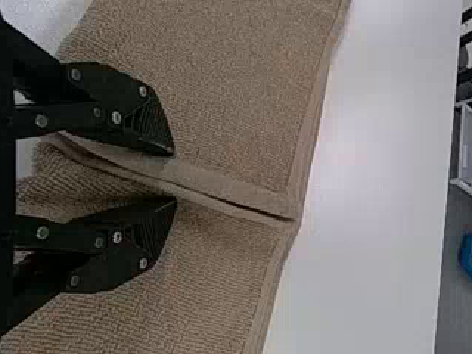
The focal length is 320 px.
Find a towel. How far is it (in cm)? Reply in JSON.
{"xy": [239, 95], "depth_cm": 23.6}
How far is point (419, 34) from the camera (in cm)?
40.8
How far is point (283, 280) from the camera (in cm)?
23.1
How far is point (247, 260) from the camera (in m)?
0.214
